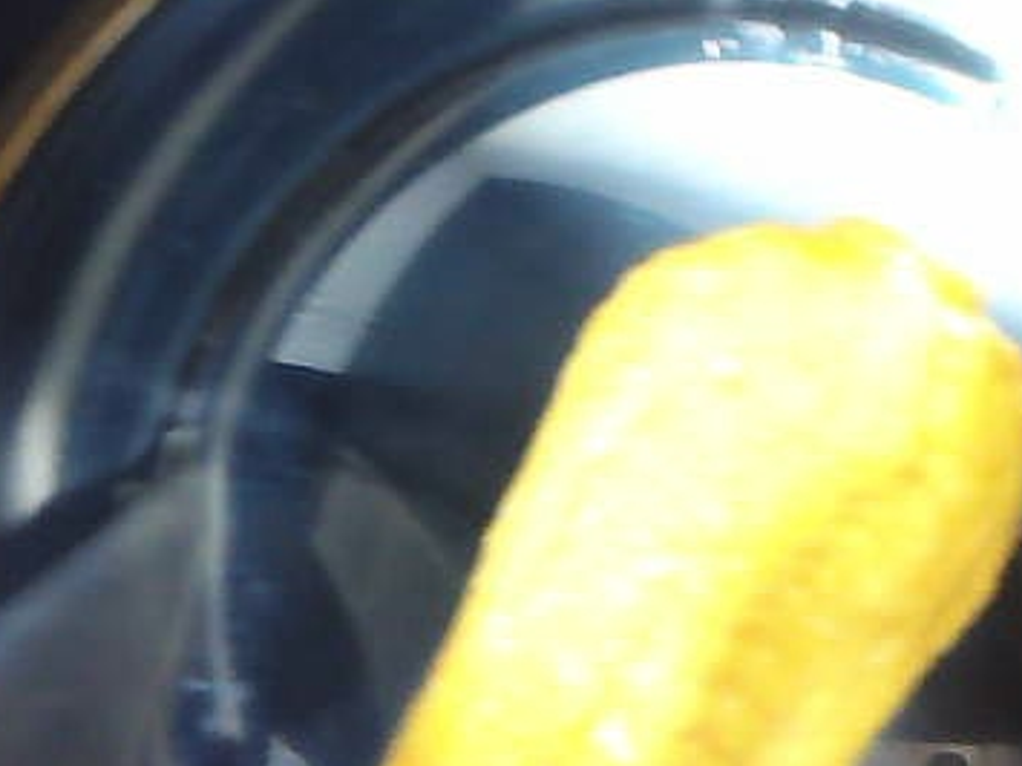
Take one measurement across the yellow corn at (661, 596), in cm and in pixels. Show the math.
Actual size ≈ 3.7 cm
Endpoints: (496, 518), (899, 709)
Size in pixels = √((899 − 496)² + (709 − 518)²) = 446 px
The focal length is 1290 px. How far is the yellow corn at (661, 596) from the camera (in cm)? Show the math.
Distance from the camera = focal length × actual size ÷ size in pixels = 1290 × 3.7 ÷ 446 = 10.7 cm
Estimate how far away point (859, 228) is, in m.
0.110
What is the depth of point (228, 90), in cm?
14.0
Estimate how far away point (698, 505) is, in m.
0.107
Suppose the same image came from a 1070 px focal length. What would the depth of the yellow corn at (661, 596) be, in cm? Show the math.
Distance from the camera = focal length × actual size ÷ size in pixels = 1070 × 3.7 ÷ 446 = 8.9 cm
